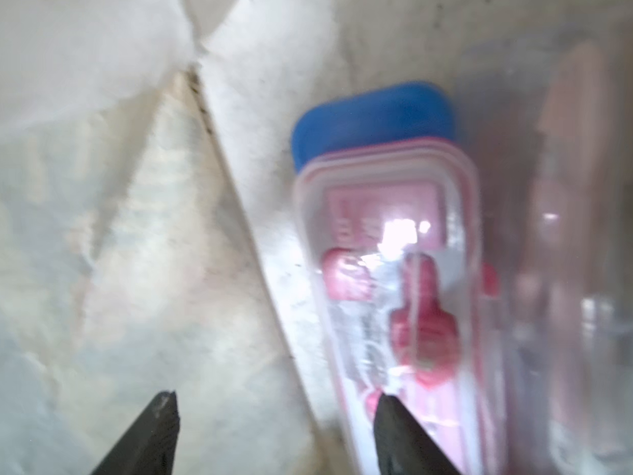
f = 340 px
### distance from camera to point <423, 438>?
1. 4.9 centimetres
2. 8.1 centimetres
2

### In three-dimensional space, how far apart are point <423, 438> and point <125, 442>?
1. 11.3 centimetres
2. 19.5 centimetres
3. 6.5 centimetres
3

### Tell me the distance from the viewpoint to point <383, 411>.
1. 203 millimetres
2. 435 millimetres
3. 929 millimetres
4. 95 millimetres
4

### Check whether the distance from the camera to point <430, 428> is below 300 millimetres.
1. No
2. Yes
2

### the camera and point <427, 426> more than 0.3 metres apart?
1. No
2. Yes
1

